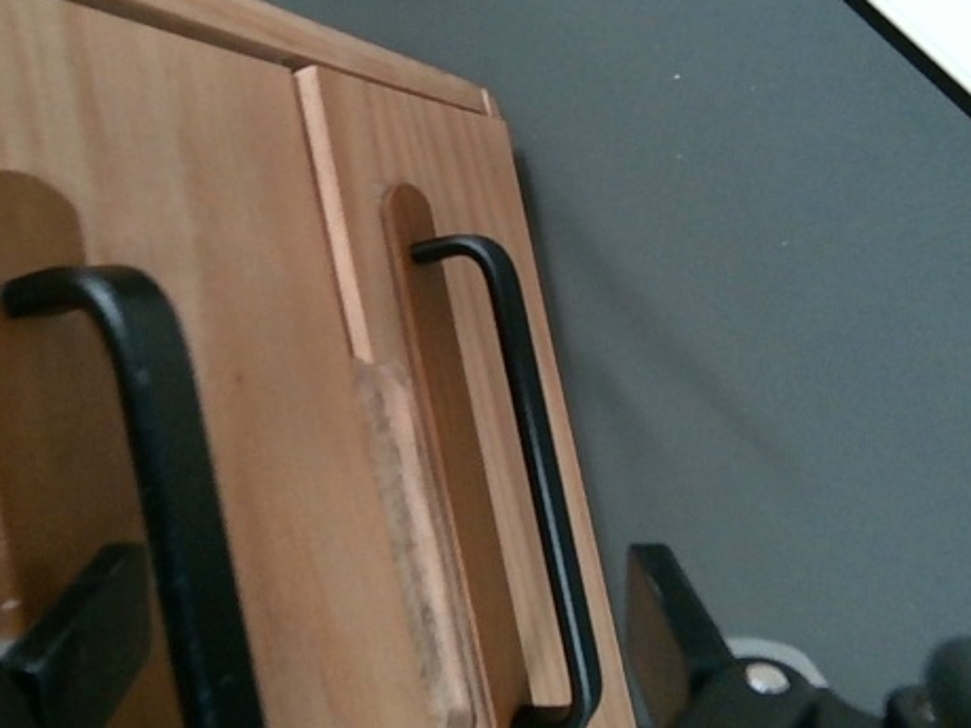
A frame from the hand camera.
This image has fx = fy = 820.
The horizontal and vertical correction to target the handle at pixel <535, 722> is 1.7 inches right and 4.2 inches down.
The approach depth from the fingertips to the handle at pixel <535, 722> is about 3.9 inches.
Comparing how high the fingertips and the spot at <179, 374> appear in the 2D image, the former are lower.
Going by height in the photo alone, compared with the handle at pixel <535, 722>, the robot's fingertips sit higher.
